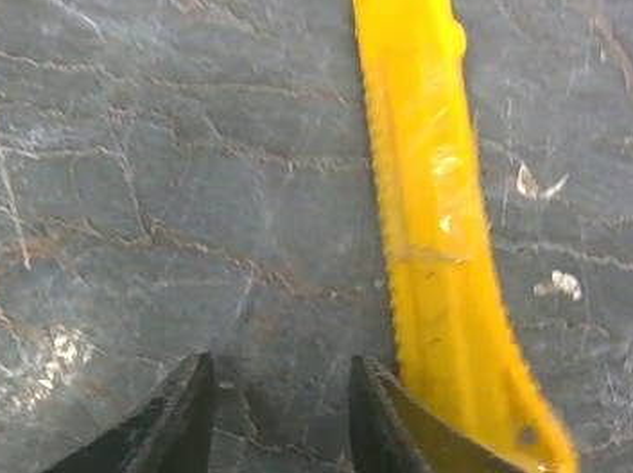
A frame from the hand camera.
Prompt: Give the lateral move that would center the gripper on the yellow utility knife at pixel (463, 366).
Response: 3.7 centimetres right

